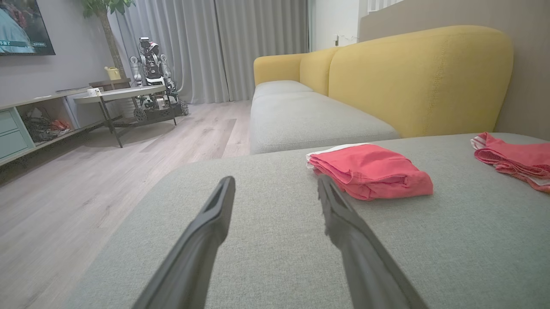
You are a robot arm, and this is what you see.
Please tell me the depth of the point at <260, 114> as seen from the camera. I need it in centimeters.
108.7
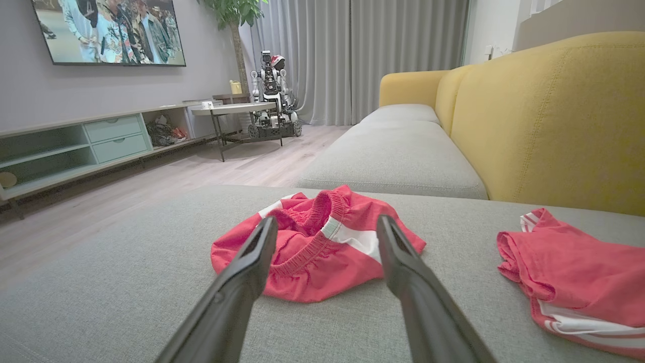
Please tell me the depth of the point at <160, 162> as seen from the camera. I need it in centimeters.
248.9
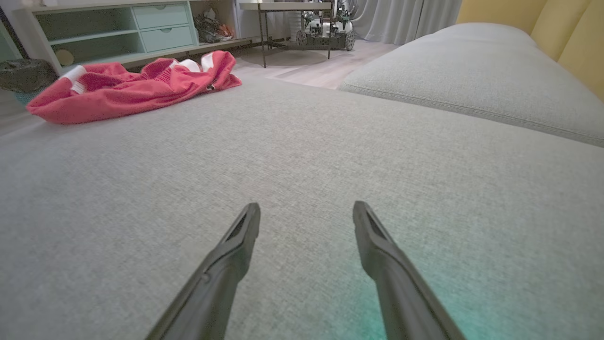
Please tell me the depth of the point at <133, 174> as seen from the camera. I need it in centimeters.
17.9
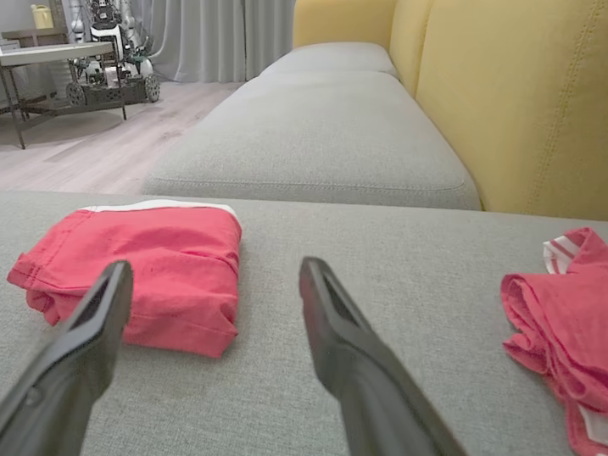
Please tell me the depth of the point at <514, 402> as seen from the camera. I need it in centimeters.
26.5
